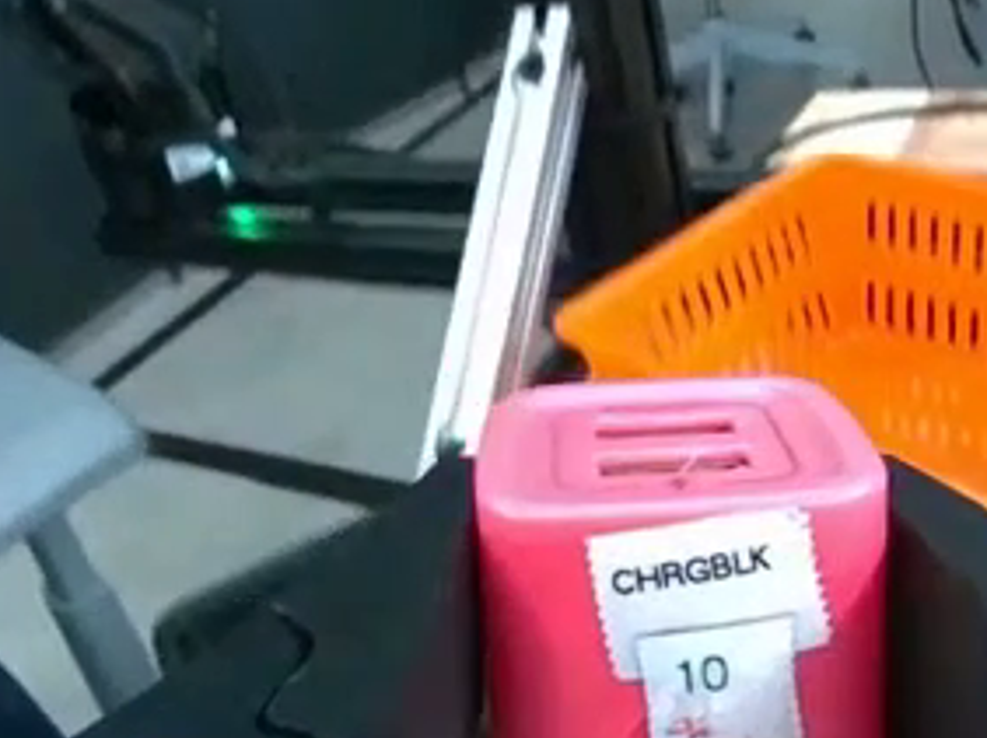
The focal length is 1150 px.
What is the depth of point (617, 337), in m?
0.286
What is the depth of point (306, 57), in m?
2.682
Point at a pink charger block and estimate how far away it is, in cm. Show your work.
Position in the image: (680, 494)
Endpoints: (489, 667), (880, 655)
Size in the image = sqrt((880 - 489)^2 + (667 - 655)^2) = 391 px
True size ≈ 3.0 cm
Distance = focal length * true size / size in the image = 1150 * 3.0 / 391 = 8.8 cm
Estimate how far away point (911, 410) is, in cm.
31.5
